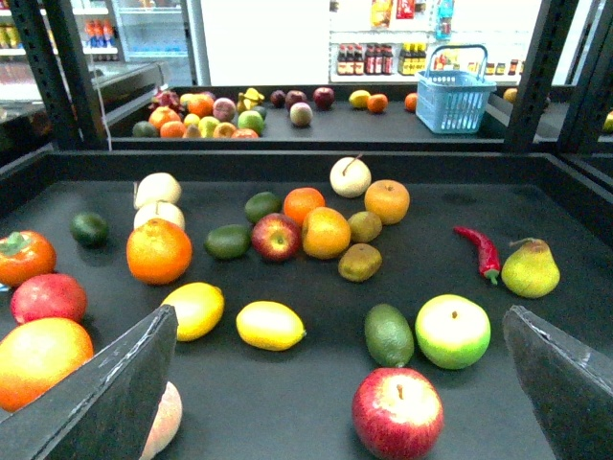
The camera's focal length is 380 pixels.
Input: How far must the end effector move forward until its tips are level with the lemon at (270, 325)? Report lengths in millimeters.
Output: 275
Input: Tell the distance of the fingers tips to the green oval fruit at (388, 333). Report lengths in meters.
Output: 0.375
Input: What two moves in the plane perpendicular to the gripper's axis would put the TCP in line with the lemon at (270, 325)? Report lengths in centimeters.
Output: left 5.4, down 26.3
